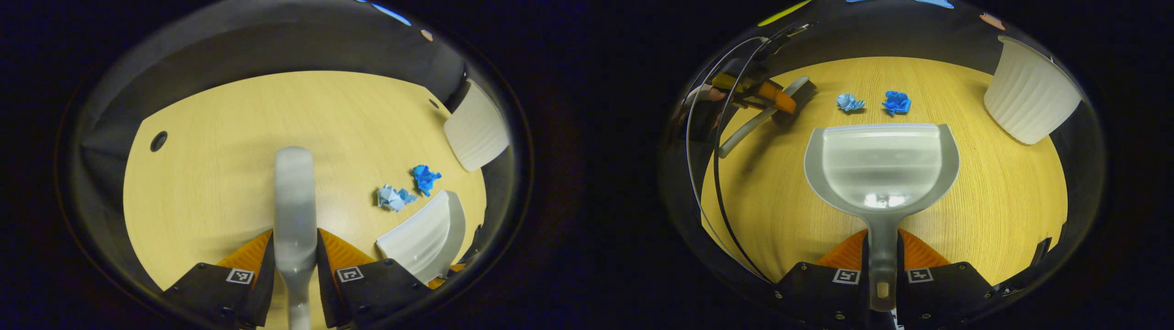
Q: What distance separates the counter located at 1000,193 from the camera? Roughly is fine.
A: 6 inches
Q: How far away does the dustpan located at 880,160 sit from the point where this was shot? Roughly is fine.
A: 7 inches
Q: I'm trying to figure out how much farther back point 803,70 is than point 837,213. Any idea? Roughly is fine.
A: 6 inches
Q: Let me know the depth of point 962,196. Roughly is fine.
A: 6 inches
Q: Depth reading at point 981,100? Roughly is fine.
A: 9 inches
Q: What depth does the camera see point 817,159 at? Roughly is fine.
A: 7 inches
